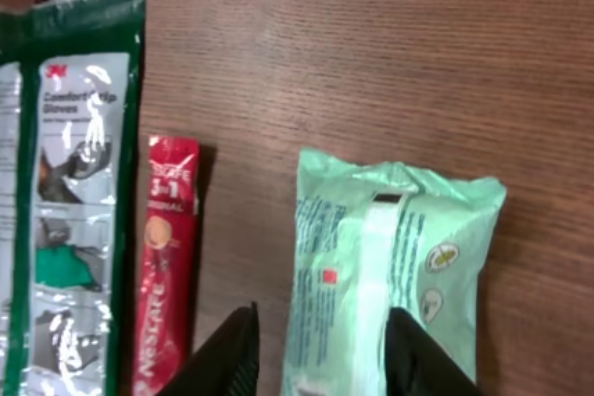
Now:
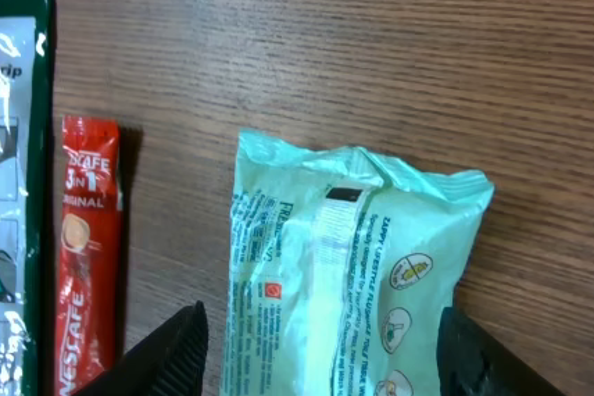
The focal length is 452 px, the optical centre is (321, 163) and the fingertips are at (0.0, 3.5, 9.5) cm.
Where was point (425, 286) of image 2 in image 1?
[454, 272]
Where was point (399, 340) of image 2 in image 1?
[433, 315]
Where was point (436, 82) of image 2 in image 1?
[467, 110]
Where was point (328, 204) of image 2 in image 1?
[375, 206]
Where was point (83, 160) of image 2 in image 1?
[168, 171]
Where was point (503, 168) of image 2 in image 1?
[522, 181]
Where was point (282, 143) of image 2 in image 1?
[334, 160]
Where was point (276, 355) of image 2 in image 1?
[331, 331]
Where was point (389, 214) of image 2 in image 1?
[424, 212]
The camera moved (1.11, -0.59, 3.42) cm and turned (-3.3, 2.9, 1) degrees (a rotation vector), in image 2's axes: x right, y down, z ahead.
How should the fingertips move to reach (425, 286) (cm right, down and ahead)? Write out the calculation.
Same point in image 1: (454, 272)
Lens distortion: small
Without the rotation = (454, 272) rotated by (3.3, -2.9, -1) degrees = (430, 241)
Parallax in y = 241 - 286 = -45 px
Pixels from centre = 241 - 163 = 78 px
Depth = (focal length × move down - pixels from centre × move ahead) / parallax = (452 × (-0.59) - 78 × 3.42) / (-45) = (-266.68 - 266.76) / (-45) = -533.44 / (-45) = 11.9 cm
Right of the camera = (x - centre x) × depth / focal length = (425 - 321) × 11.9 / 452 = 2.7 cm
Down from the camera = (y - centre y) × depth / focal length = (286 - 163) × 11.9 / 452 = 3.2 cm
From the fingertips = (right, down, depth) - fingertips = (2.7, 3.2, 11.9) - (0.0, 3.5, 9.5) = (2.7, -0.3, 2.4) cm
Is that point where the fingertips would close? no
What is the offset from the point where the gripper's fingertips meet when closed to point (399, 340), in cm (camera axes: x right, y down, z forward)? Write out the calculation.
Same point in image 1: (433, 315)
Lens distortion: small
Without the rotation = (433, 315) rotated by (3.3, -2.9, -1) degrees = (410, 283)
Parallax in y = 283 - 340 = -57 px
Pixels from centre = 283 - 163 = 120 px
Depth = (focal length × move down - pixels from centre × move ahead) / parallax = (452 × (-0.59) - 120 × 3.42) / (-57) = (-266.68 - 410.4) / (-57) = -677.08 / (-57) = 11.9 cm
Right of the camera = (x - centre x) × depth / focal length = (399 - 321) × 11.9 / 452 = 2.1 cm
Down from the camera = (y - centre y) × depth / focal length = (340 - 163) × 11.9 / 452 = 4.7 cm
From the fingertips = (right, down, depth) - fingertips = (2.1, 4.7, 11.9) - (0.0, 3.5, 9.5) = (2.1, 1.2, 2.4) cm
Is that point where the fingertips would close? no
